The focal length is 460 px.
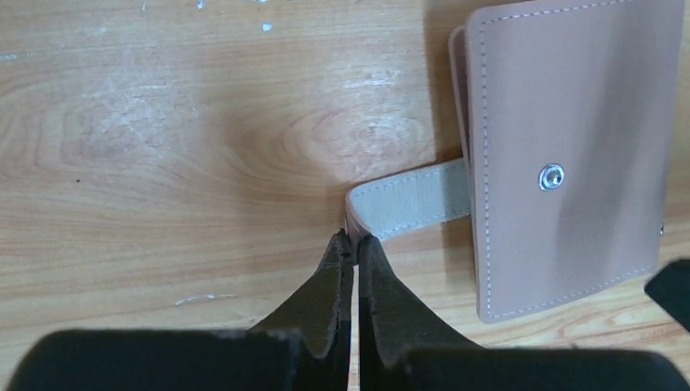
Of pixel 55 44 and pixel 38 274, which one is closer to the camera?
pixel 55 44

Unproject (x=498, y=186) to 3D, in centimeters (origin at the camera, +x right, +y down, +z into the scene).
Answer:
(4.7, -0.3, 13.9)

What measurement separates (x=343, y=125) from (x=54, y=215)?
0.089 metres

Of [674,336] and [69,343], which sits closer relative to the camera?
[69,343]

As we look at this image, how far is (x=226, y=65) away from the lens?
0.131m

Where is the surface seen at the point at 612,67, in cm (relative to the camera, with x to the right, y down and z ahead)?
(8.2, -3.9, 13.6)

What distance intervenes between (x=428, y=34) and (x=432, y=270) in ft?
0.271

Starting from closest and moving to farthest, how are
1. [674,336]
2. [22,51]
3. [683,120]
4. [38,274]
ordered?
[22,51] < [38,274] < [683,120] < [674,336]

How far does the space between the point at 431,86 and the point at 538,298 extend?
0.083 m

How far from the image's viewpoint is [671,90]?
0.482 feet

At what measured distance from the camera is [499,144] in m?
0.134

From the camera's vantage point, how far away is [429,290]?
0.172 metres

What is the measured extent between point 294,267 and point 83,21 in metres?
0.094

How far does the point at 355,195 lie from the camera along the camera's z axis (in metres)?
0.150

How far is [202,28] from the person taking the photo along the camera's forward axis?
127 millimetres

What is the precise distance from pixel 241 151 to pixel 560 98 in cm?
9.7

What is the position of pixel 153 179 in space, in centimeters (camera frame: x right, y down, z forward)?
(-5.7, -0.5, 13.8)

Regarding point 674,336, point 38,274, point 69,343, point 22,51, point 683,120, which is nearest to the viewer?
point 69,343

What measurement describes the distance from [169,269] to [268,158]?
4.8 centimetres

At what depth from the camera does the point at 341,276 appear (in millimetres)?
106

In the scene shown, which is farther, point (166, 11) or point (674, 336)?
point (674, 336)

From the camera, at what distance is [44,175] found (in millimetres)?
132

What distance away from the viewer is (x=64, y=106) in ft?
0.416
